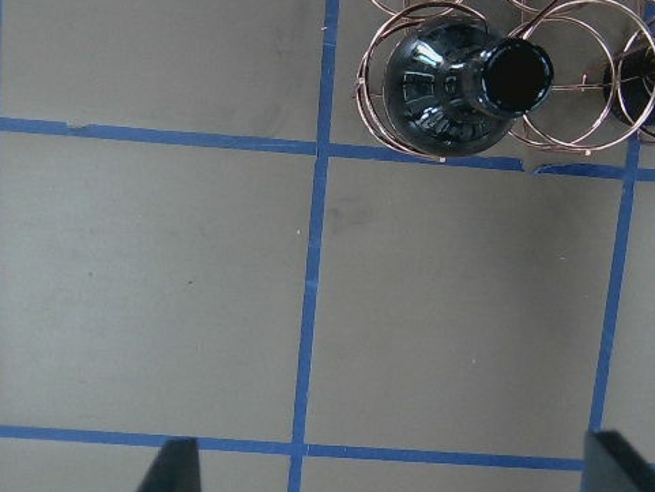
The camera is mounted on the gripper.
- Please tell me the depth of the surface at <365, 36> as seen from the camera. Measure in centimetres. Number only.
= 45.6
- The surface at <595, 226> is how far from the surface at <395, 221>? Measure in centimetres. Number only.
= 15.6
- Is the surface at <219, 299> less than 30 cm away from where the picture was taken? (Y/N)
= N
